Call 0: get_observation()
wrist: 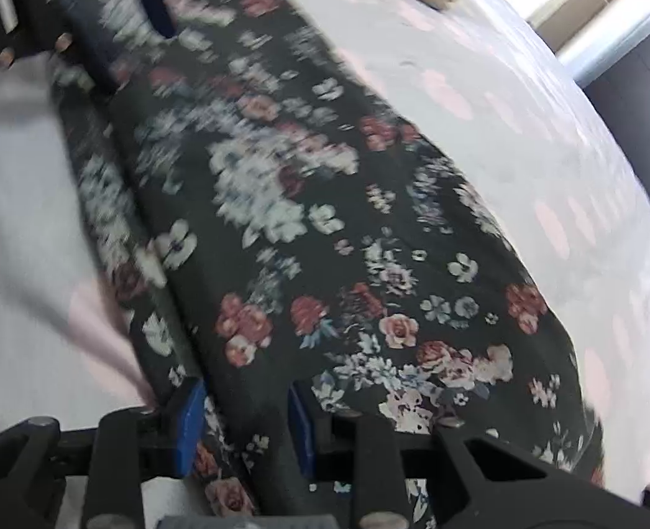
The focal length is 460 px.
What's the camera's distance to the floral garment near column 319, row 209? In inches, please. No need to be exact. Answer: Looks like 9in.
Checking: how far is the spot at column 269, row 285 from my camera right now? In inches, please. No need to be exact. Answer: 8in from the camera.
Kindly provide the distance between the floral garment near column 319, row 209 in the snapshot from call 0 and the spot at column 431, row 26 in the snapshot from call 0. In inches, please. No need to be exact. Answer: Around 18in.
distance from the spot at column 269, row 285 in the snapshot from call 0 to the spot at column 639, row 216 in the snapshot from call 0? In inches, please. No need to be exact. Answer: About 43in.
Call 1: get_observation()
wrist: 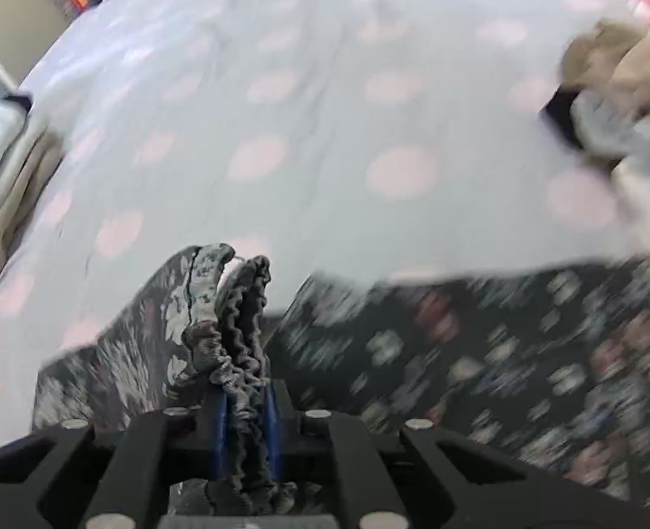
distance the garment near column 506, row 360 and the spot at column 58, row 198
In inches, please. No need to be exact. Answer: Around 25in, point to point.
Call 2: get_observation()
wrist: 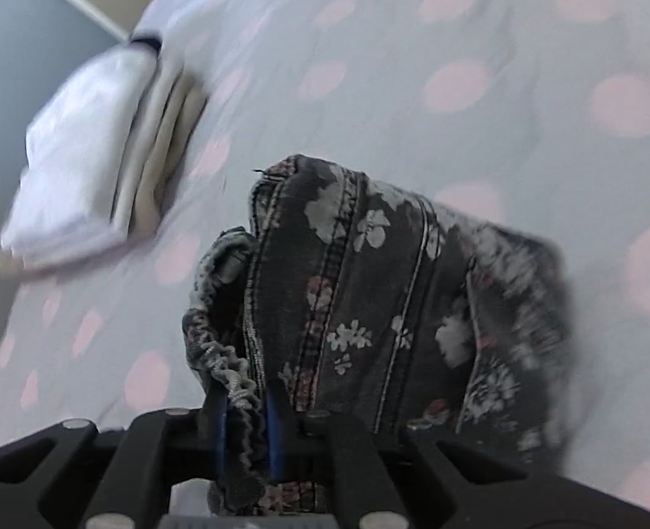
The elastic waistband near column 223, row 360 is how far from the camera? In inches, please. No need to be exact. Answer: Maybe 5in.
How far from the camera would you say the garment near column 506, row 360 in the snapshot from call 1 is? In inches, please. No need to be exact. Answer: Somewhere near 11in.
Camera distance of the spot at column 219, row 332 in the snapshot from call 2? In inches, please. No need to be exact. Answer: Approximately 5in.
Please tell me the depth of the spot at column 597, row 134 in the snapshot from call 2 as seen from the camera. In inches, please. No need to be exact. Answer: I'd estimate 13in.
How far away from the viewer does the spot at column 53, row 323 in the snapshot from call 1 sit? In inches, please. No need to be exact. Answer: It's about 18in away.
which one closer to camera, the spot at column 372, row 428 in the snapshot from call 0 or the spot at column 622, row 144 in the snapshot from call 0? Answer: It looks like the spot at column 372, row 428 in the snapshot from call 0 is nearer.
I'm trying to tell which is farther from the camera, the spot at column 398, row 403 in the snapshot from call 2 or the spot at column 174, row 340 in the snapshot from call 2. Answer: Probably the spot at column 174, row 340 in the snapshot from call 2.
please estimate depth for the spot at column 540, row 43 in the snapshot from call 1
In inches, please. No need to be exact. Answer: It's roughly 20in from the lens.
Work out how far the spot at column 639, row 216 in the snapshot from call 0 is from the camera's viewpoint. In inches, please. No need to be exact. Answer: I'd say 37in.
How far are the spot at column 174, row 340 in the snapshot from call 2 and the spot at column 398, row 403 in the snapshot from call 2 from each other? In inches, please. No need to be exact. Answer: Around 14in.
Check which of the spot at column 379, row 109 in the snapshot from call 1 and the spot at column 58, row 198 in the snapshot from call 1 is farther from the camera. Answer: The spot at column 58, row 198 in the snapshot from call 1 is more distant.
